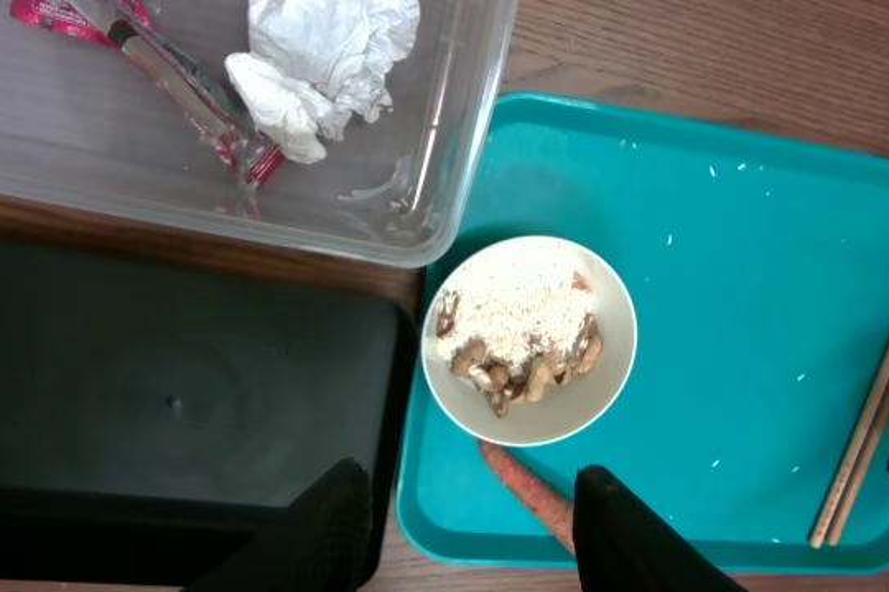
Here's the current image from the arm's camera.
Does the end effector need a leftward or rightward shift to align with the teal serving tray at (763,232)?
right
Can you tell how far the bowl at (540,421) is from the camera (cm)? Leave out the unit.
31.5
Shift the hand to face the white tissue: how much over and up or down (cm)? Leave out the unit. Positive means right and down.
-6.9, -6.9
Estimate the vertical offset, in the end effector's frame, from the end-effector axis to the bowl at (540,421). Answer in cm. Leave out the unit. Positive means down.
13.2
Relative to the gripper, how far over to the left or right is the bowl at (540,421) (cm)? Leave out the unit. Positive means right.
3.8
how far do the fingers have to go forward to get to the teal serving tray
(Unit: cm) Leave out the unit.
26.0
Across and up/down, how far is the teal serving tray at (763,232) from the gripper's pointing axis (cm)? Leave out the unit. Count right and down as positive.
18.7, 4.2
